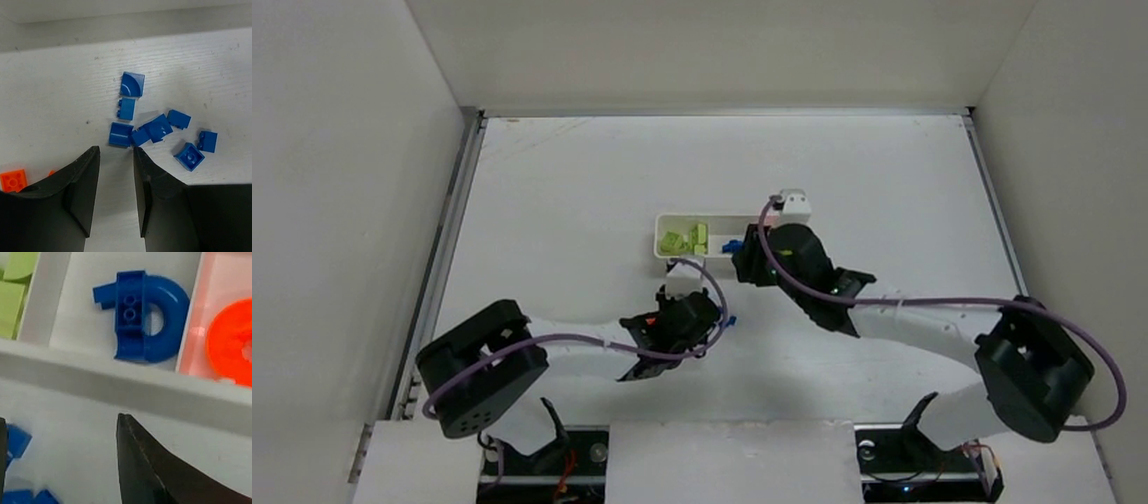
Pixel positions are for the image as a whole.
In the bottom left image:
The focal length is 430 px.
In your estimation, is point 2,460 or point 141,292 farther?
point 141,292

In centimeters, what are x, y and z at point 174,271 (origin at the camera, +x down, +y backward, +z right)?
(-6.1, -24.8, 2.7)

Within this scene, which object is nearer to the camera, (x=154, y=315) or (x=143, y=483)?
(x=143, y=483)

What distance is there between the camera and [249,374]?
21.7cm

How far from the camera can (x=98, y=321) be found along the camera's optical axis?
0.841 ft

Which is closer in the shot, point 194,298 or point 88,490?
point 194,298

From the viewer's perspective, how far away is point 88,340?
0.841 feet

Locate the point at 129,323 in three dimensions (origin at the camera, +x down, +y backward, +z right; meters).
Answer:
(-0.029, -0.234, 0.001)

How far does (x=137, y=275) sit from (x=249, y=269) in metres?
0.06

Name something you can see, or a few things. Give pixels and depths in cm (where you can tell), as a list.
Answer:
- single blue arch [145,312]: 22.9 cm
- white tray [162,391]

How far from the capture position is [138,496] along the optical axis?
10.4cm

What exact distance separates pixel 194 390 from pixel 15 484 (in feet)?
0.46

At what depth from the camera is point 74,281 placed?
0.862ft

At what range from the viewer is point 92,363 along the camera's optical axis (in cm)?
19.2

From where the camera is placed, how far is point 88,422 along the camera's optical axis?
254 millimetres

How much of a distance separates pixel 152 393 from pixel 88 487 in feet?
0.21

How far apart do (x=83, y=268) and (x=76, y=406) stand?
8.4 centimetres

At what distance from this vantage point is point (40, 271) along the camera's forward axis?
0.766 feet
